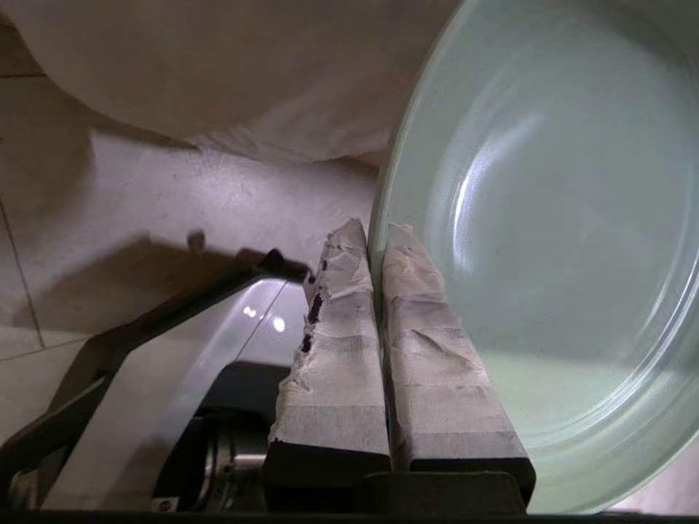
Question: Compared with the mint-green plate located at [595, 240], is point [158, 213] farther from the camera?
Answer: Yes

